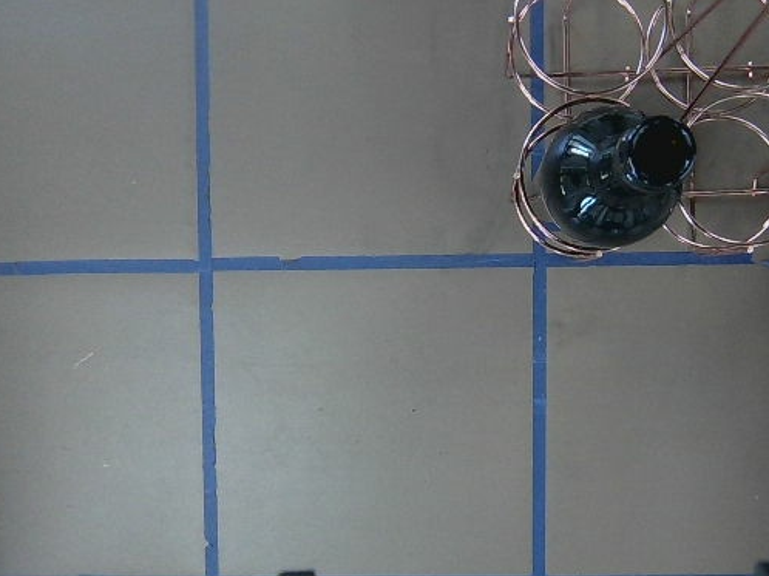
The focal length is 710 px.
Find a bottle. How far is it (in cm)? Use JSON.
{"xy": [616, 166], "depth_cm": 28.3}
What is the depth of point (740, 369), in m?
0.521
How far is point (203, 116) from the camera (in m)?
0.518
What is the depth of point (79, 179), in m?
0.521
